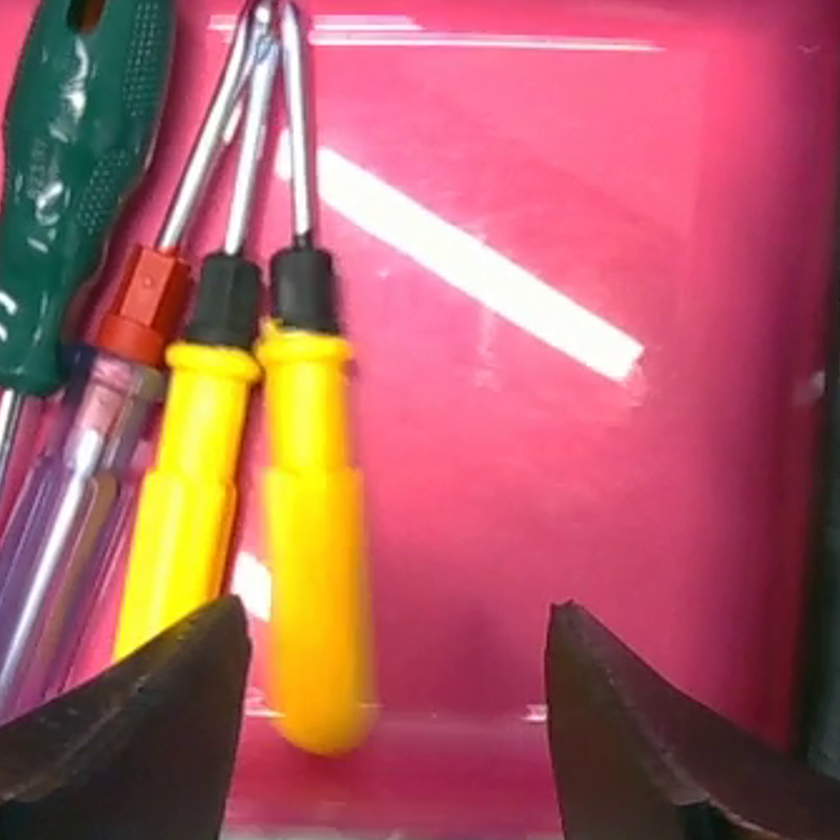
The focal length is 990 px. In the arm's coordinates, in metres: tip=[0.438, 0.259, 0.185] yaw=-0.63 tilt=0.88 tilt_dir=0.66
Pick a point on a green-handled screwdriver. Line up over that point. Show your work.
Green-handled screwdriver: pixel (96, 53)
Spot straight below the gripper: (326, 587)
Offset right in the picture ≈ -0.041 m
Offset up in the picture ≈ 0.099 m
Picture right, in the arm's axes = (cos(yaw), sin(yaw)) = (cos(-0.63), sin(-0.63)) = (0.808, -0.589)
Picture up, in the arm's axes = (-sin(yaw), cos(yaw)) = (0.589, 0.808)
Move = offset right × picture right + offset up × picture up = -0.041 × (0.808, -0.589) + 0.099 × (0.589, 0.808) = (0.025, 0.104) m
Target = tip + move = (0.438, 0.259) + (0.025, 0.104) = (0.463, 0.363) m
Distance to move = √(0.025² + 0.104²) = 0.107 m
Already lined up (within 0.02 m)? 0.107 ≥ 0.02, so no
